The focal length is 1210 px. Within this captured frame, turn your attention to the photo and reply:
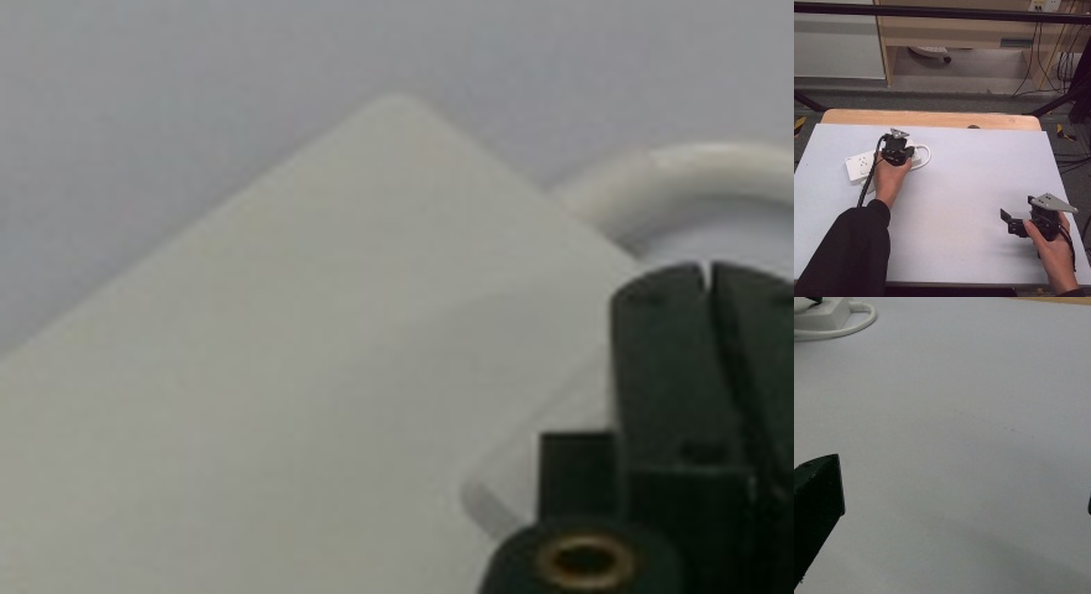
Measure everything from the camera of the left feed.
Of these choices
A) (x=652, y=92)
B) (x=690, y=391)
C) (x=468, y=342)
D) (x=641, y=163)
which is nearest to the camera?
(x=690, y=391)

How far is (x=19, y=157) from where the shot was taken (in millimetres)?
173

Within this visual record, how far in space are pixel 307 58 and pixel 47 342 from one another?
71 millimetres

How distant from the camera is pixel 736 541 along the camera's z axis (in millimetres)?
76

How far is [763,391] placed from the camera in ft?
0.275

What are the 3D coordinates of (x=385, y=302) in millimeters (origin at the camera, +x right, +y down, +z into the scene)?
(-1, 1, 126)

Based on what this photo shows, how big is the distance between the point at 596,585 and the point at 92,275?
0.350 feet

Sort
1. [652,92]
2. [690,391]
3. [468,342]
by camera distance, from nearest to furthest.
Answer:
[690,391]
[468,342]
[652,92]

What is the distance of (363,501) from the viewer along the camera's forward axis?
0.113m

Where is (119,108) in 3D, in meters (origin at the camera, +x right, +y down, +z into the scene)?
(-0.038, -0.026, 0.177)

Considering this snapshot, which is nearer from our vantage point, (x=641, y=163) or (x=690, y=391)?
(x=690, y=391)

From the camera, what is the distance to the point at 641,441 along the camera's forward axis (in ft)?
0.261

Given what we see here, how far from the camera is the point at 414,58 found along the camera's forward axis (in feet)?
0.587

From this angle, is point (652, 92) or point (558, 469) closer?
point (558, 469)

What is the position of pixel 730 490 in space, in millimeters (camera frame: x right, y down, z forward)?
(22, 13, 76)

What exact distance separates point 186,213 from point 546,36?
0.059 m

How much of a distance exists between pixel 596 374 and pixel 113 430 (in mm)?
46

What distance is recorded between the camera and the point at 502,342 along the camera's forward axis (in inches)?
4.79

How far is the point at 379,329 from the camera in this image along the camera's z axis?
124 millimetres

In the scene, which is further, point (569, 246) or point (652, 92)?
point (652, 92)

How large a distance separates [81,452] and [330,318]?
27 millimetres

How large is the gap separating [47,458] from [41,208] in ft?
0.191

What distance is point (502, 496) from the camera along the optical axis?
0.349 ft
